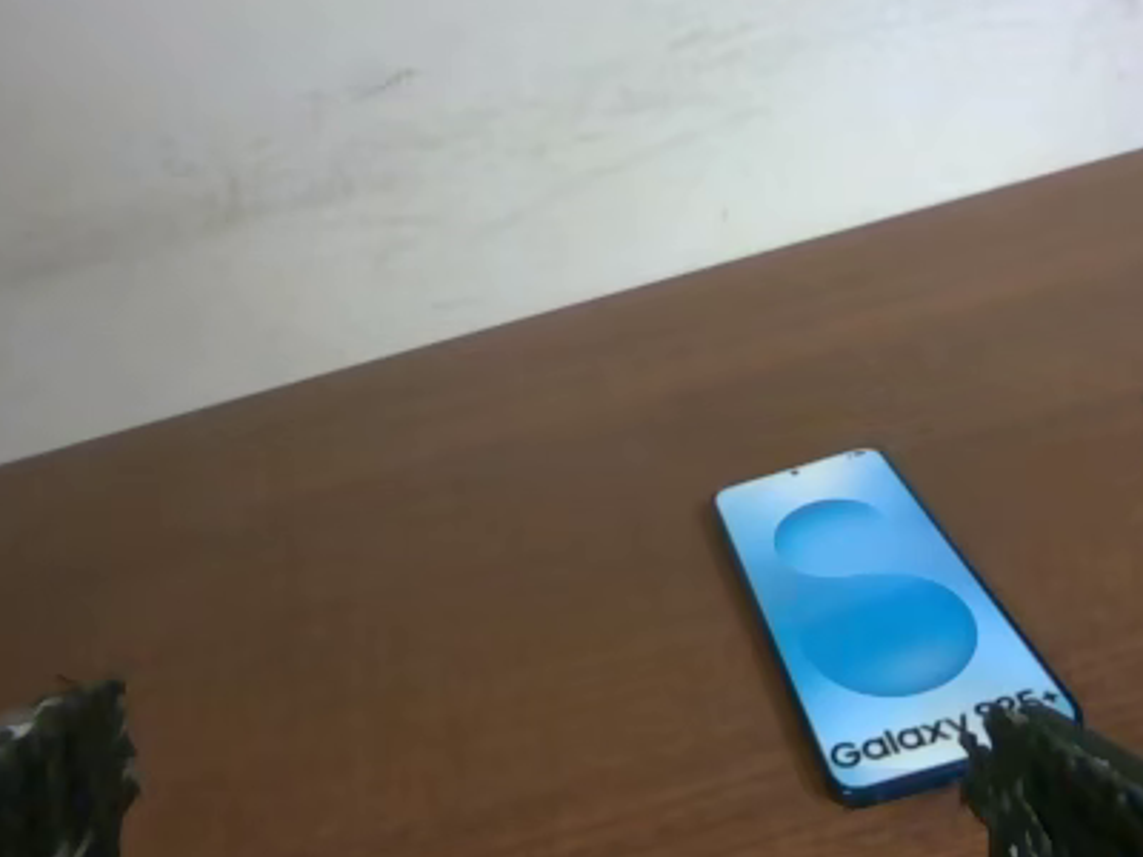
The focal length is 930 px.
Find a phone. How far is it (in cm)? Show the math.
Position in the image: (901, 647)
Opposite edges: (777, 659), (979, 578)
Span in pixels = √((979 − 777)² + (659 − 578)²) = 218 px
Actual span ≈ 7.6 cm
Distance = focal length × actual span ÷ span in pixels = 930 × 7.6 ÷ 218 = 32.4 cm
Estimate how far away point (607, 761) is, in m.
0.305
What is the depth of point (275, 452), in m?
0.555
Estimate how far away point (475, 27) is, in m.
0.542
